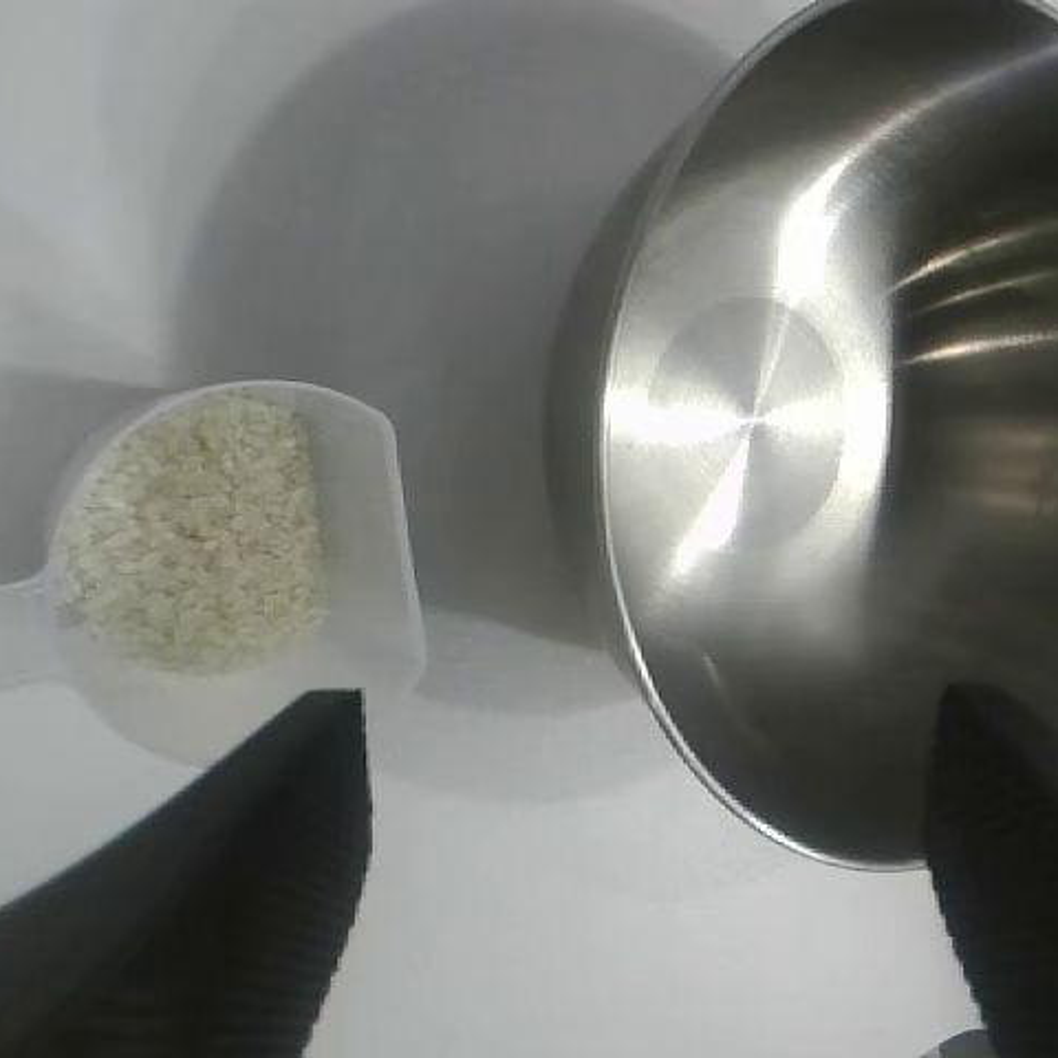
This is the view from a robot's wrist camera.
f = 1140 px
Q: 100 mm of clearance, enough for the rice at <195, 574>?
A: yes
